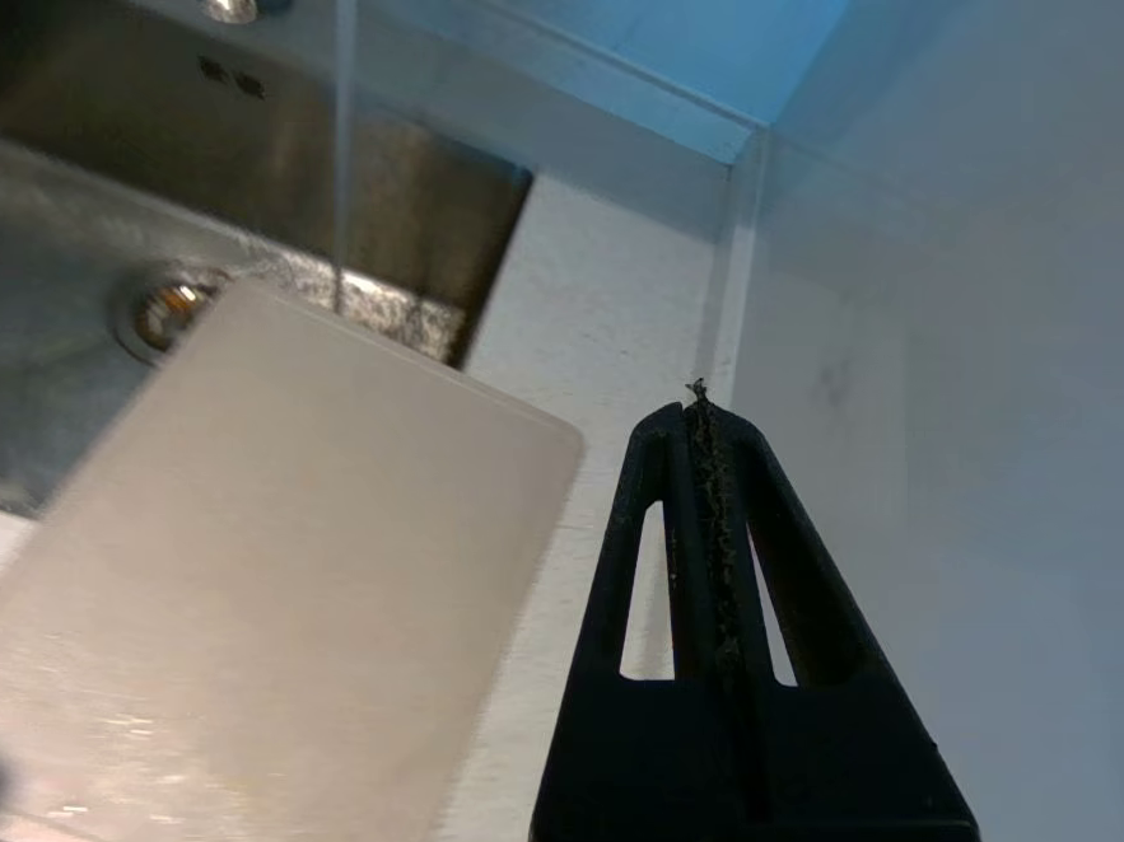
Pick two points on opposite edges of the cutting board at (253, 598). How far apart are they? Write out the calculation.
True span: about 24.8 cm
Endpoints: (48, 513), (485, 695)
Span in pixels = sqrt((485 - 48)^2 + (695 - 513)^2) = 473 px
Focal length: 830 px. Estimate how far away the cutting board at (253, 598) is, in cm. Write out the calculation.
Depth = focal length * true span / span in pixels = 830 * 24.8 / 473 = 43.5 cm
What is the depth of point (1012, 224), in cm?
39.0
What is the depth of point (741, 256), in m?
0.811
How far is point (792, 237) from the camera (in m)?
0.702
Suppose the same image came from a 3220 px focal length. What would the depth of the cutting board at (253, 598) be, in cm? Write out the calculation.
Depth = focal length * true span / span in pixels = 3220 * 24.8 / 473 = 168.8 cm
